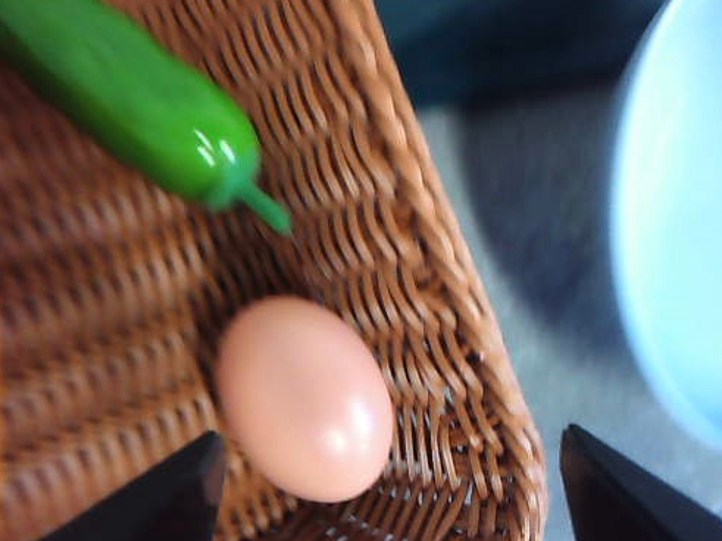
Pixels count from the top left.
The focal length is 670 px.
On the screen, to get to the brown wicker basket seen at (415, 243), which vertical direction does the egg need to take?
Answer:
up
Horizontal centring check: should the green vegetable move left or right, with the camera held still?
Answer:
right
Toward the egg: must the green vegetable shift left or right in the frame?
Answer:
right
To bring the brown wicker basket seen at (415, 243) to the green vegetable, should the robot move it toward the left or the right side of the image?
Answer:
left
